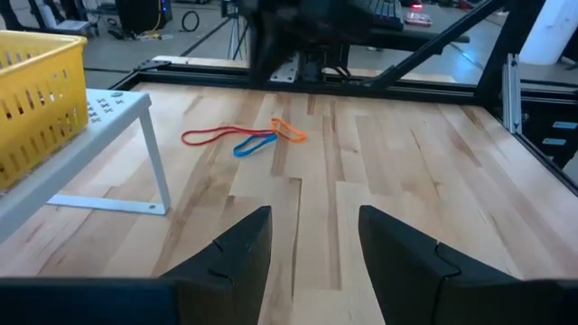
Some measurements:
Prompt: Determine if the yellow basket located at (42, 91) is positioned left of the end effector. Write 1 for yes and 0 for no.
Response: 1

Prompt: Project the fingertip-to-yellow basket vector onto the approach axis: how long is it?
Response: about 6.7 centimeters

